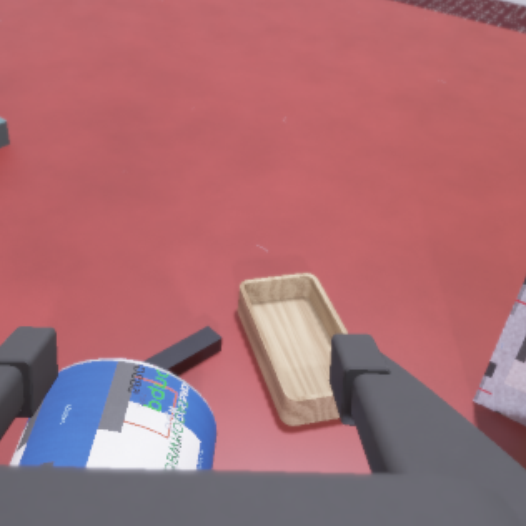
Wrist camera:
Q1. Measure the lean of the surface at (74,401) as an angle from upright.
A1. around 68 deg

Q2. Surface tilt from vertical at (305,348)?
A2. around 90 deg

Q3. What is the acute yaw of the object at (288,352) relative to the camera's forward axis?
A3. around 21 deg

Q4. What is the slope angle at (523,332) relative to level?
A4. around 90 deg

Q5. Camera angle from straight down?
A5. around 52 deg

